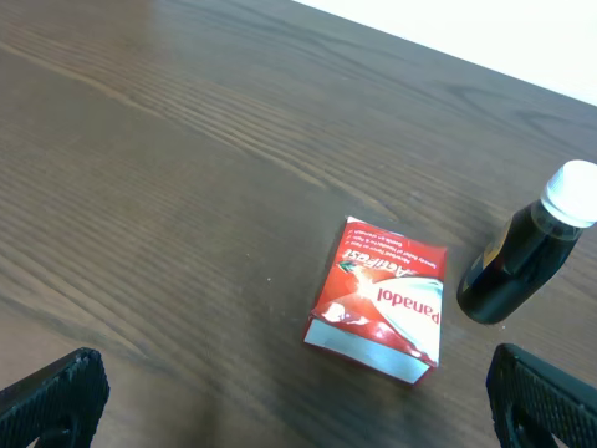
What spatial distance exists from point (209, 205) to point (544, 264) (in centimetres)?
21.8

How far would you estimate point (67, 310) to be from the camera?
8.94 inches

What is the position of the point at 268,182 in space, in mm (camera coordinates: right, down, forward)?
(-25, -33, 325)

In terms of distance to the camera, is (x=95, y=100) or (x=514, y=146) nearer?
(x=95, y=100)

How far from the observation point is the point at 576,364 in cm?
26.2

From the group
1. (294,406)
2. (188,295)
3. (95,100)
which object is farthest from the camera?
(95,100)

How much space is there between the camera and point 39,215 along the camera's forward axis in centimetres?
26.6

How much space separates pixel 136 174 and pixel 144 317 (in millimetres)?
123

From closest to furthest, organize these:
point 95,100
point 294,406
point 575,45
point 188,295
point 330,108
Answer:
point 294,406 < point 188,295 < point 95,100 < point 330,108 < point 575,45

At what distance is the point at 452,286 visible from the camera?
287 millimetres

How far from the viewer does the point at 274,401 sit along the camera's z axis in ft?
0.703

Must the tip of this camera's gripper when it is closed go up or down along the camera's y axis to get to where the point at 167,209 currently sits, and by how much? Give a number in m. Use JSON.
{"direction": "up", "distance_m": 0.044}

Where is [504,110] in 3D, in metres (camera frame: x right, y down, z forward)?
(0.239, -0.133, 0.474)

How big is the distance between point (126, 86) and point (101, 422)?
0.303m

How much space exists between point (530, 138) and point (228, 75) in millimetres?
332

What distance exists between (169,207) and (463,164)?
27.1 cm

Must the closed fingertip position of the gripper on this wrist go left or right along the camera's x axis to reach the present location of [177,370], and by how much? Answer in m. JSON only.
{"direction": "left", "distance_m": 0.062}

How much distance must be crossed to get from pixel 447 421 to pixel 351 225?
124mm

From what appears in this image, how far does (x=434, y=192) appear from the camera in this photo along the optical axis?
0.352 m

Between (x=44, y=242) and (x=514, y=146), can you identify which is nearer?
(x=44, y=242)

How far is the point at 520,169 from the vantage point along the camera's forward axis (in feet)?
1.305

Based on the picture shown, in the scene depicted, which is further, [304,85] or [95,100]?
[304,85]

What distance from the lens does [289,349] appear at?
0.235 m

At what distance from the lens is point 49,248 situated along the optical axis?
251mm

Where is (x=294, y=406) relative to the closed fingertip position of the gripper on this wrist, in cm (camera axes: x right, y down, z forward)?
(0.1, 6.3, 11.9)

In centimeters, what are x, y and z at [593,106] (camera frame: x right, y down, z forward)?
(37.7, -15.0, 52.1)

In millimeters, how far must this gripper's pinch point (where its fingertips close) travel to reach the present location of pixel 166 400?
139
